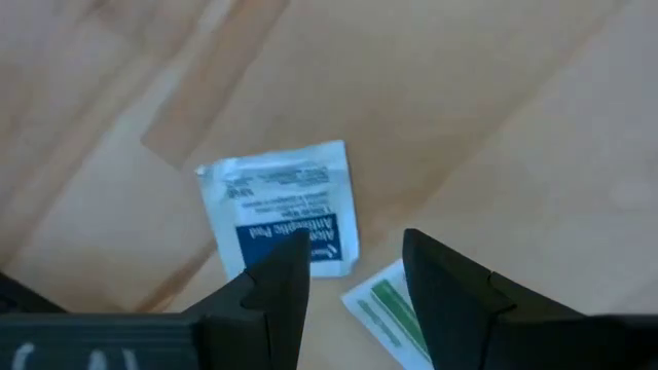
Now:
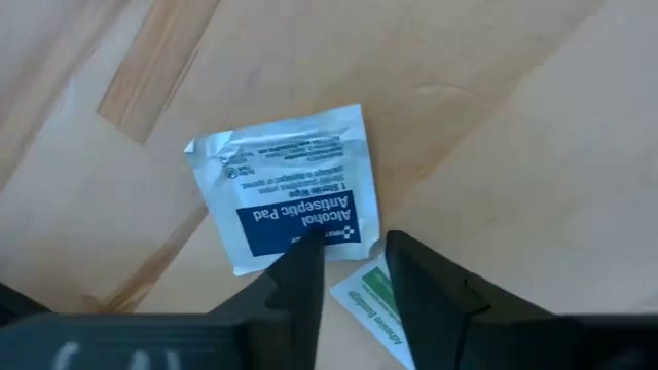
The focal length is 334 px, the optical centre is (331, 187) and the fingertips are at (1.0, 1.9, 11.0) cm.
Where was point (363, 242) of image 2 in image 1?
[345, 260]
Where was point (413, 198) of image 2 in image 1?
[393, 224]
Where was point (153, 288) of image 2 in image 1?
[176, 299]
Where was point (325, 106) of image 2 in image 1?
[316, 141]
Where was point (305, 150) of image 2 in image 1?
[298, 177]
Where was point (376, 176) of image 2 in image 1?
[356, 202]
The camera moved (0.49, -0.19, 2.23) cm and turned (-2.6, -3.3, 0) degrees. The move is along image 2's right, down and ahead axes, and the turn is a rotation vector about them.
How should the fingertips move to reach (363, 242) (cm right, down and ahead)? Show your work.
Match in image 1: (345, 260)
Lens distortion: small
With the camera's turn undone = (345, 260) rotated by (2.6, 3.3, 0) degrees = (364, 245)
Disparity in y = 245 − 242 = 3 px, too small to triangulate
Depth ≈ 10.8 cm
Right of the camera = (x − centre x) × depth ÷ focal length = (363 − 331) × 10.8 ÷ 334 = 1.0 cm
Down from the camera = (y − centre y) × depth ÷ focal length = (242 − 187) × 10.8 ÷ 334 = 1.8 cm
From the fingertips = (right, down, depth) − fingertips = (1.0, 1.8, 10.8) − (1.0, 1.9, 11.0) = (0.0, -0.1, -0.2) cm
Between the fingers? yes
